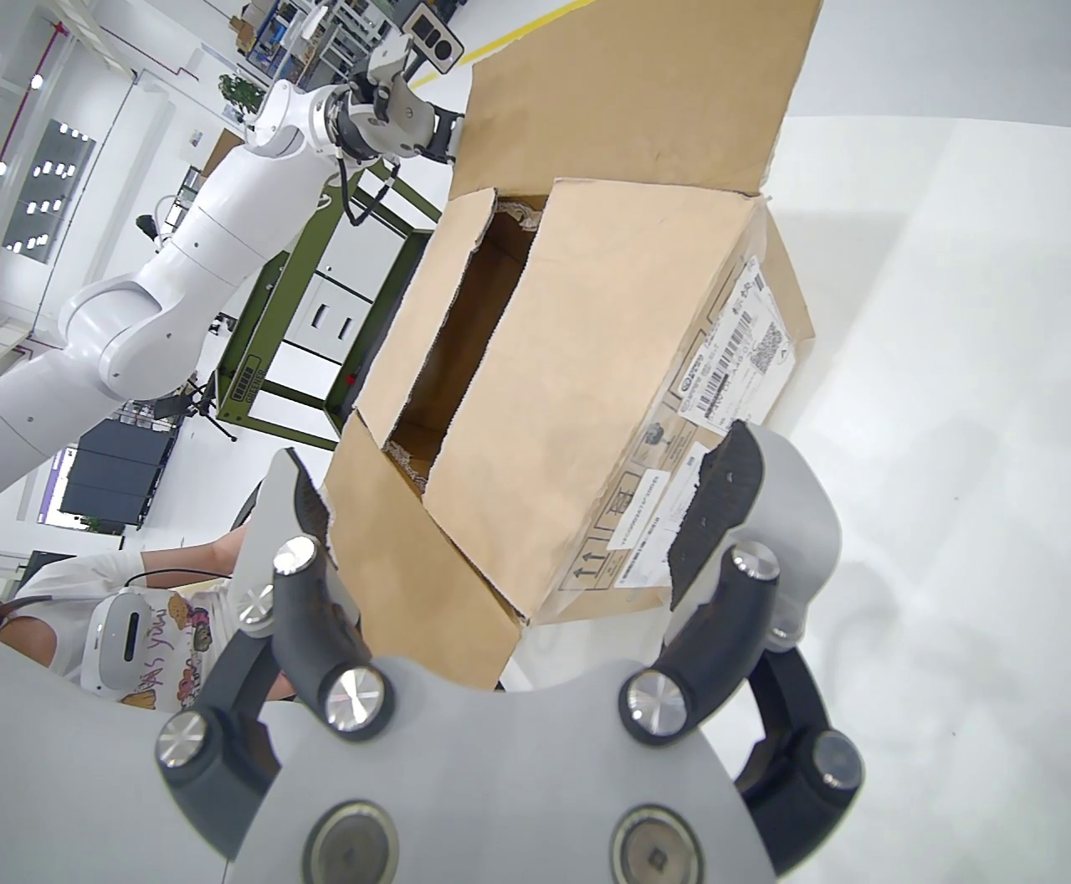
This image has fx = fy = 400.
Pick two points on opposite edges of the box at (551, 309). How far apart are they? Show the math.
Real size ≈ 31.9 cm
Edge pixels: (422, 263), (779, 391)
Size in pixels = √((779 − 422)² + (391 − 263)²) = 379 px
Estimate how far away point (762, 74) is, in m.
0.163
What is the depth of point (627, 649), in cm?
32.1
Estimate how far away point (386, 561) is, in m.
0.291
